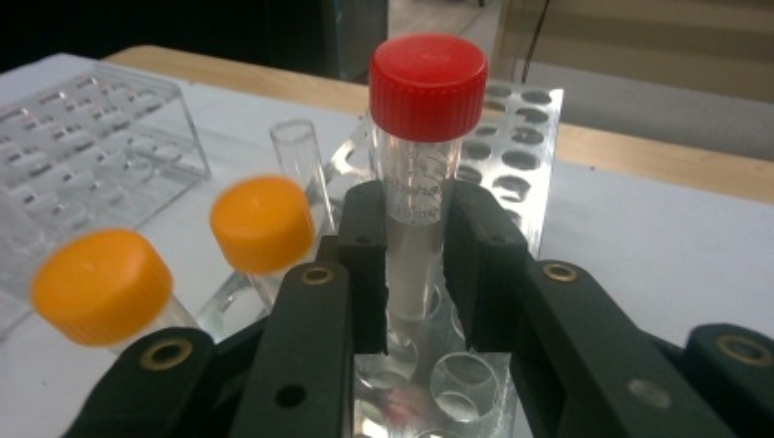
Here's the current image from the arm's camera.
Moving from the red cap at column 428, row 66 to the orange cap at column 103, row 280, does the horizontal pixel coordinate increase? No.
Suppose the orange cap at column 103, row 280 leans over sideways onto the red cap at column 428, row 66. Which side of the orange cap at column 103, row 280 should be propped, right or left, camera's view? Right.
